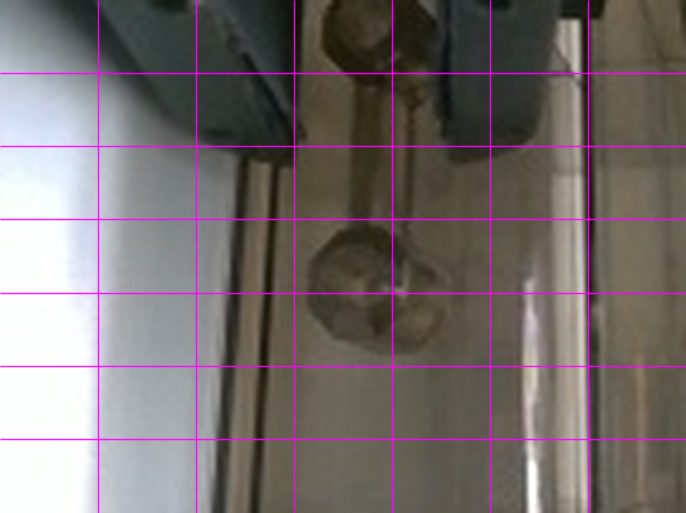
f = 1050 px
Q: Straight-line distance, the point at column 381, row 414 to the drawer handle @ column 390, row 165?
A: about 2.1 cm
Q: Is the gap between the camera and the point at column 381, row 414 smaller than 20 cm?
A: yes
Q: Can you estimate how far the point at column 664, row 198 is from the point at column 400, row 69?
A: about 2.6 cm
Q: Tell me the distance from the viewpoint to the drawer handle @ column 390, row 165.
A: about 9.2 cm
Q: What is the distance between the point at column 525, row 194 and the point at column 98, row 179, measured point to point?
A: about 3.7 cm
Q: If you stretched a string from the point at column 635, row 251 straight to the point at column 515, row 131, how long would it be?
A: about 1.4 cm
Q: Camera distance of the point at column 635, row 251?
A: about 8.4 cm
